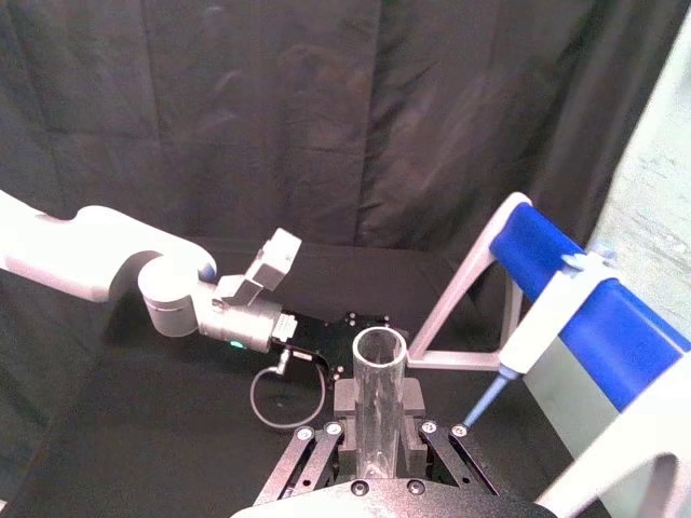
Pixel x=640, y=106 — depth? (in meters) 0.749 m
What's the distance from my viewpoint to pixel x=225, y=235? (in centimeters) 89.1 cm
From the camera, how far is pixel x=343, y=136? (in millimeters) 789 mm
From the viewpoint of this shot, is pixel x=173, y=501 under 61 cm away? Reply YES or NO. YES
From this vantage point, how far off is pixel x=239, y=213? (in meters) 0.866 m
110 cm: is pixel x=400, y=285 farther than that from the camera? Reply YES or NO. NO
